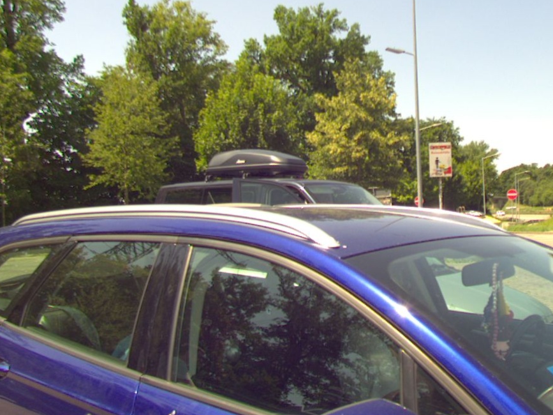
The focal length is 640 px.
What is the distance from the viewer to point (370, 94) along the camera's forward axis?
24152mm

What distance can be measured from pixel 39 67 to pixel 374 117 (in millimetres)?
22417

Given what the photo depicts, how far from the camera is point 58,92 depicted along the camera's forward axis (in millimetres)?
41922

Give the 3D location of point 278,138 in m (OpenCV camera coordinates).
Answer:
(0.17, -3.79, 35.99)

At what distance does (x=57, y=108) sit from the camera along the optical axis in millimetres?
39106

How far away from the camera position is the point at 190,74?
50.3 metres

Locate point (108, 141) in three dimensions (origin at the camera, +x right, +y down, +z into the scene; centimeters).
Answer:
(-810, -314, 3173)

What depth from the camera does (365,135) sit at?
23.5m

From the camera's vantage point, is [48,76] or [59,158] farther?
[59,158]

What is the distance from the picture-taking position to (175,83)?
50508mm

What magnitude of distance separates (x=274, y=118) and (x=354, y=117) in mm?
11729

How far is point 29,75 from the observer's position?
120 feet

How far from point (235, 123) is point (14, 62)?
1263 cm

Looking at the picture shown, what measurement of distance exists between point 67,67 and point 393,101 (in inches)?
1117

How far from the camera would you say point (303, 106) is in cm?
6890

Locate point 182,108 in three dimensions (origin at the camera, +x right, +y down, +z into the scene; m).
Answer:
(-7.16, -7.51, 50.14)

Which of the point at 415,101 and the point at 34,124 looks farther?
the point at 34,124

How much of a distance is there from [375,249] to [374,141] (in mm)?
21596

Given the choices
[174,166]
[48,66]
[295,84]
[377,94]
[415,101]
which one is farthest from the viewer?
[295,84]

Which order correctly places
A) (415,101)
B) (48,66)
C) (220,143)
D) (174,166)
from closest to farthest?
(415,101) → (220,143) → (48,66) → (174,166)

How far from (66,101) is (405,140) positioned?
25.0 m

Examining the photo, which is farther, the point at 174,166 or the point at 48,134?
the point at 174,166

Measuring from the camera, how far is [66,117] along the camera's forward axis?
39636 mm
